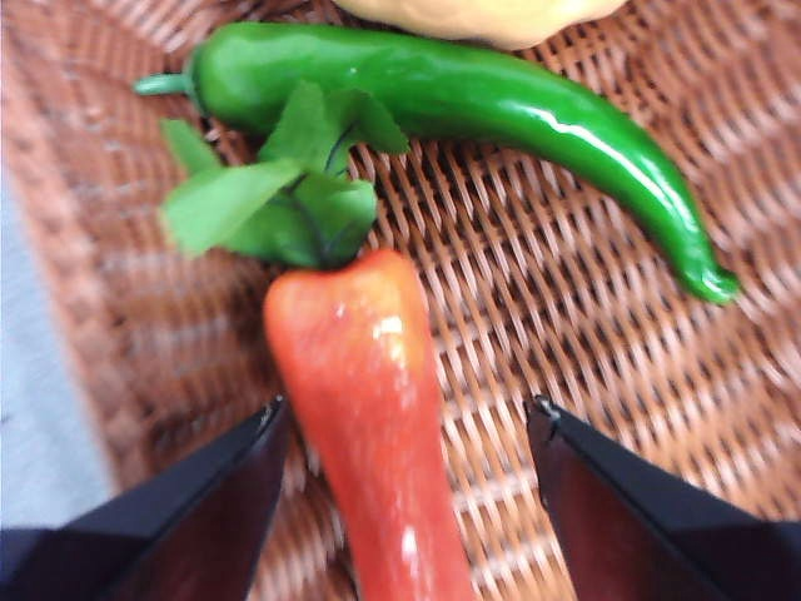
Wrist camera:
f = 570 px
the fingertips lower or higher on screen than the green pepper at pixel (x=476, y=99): Lower.
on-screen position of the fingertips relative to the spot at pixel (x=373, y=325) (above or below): Below.
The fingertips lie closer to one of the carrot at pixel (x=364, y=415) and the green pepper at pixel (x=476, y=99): the carrot.
